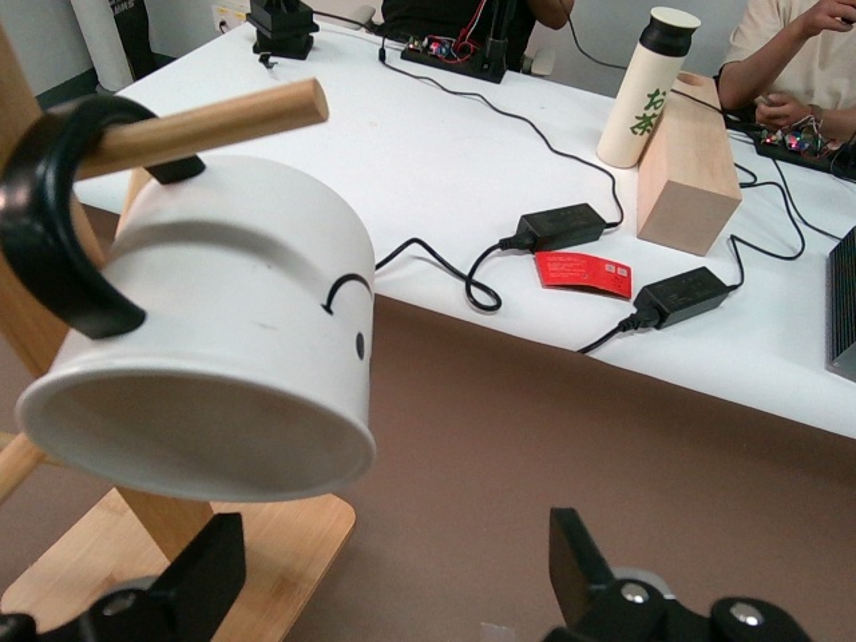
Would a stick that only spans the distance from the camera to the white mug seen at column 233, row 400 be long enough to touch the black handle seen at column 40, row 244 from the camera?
Yes
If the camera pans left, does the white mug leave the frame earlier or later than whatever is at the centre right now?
Later
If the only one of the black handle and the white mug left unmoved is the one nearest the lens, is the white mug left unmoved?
No
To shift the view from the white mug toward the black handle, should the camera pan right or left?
Left
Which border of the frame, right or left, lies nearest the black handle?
Left
